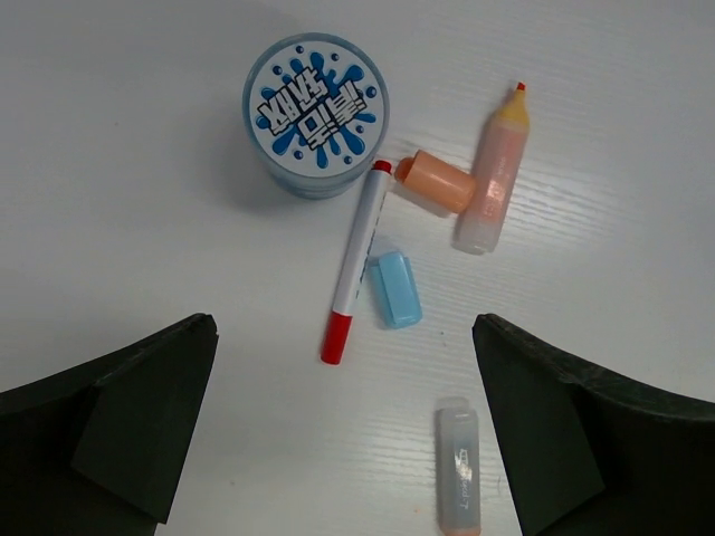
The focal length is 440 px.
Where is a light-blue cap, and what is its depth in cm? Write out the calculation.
Pixel: (394, 288)
Edge pixels: (383, 253), (405, 326)
Size in the image = sqrt((405 - 383)**2 + (326 - 253)**2) = 76 px
Physical size ~ 4.4 cm
Depth = focal length * physical size / size in the image = 440 * 4.4 / 76 = 25.5 cm
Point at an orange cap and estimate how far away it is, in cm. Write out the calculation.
Pixel: (436, 182)
Edge pixels: (400, 163), (470, 198)
Size in the image = sqrt((470 - 400)**2 + (198 - 163)**2) = 78 px
Physical size ~ 4.5 cm
Depth = focal length * physical size / size in the image = 440 * 4.5 / 78 = 25.4 cm
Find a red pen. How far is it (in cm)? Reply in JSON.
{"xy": [355, 262], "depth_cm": 25.0}
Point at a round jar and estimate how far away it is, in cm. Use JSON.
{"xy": [316, 112], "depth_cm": 18.3}
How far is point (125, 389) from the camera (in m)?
0.10
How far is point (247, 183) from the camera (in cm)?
24.9
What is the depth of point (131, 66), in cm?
23.8
